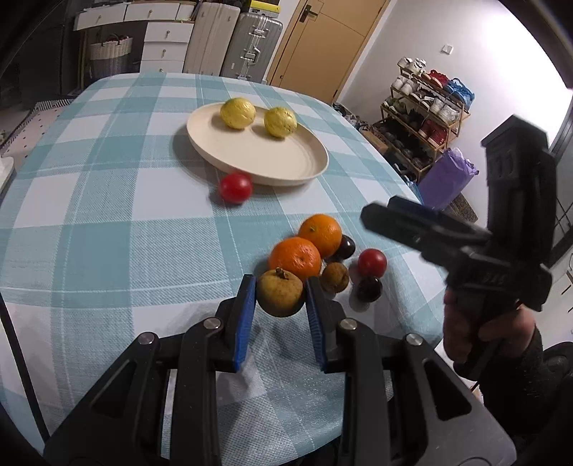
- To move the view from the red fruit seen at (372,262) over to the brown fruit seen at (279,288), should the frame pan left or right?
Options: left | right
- left
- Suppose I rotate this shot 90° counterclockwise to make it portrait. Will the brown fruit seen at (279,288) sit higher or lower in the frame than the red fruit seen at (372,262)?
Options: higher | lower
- lower
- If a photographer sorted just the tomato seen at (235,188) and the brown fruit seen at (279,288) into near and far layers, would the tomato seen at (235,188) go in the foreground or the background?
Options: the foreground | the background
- the background
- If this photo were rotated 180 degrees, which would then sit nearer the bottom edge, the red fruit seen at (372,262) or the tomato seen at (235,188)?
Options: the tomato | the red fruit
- the tomato
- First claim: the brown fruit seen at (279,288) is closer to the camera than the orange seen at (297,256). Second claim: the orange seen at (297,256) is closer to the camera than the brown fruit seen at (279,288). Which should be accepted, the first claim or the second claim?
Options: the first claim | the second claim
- the first claim
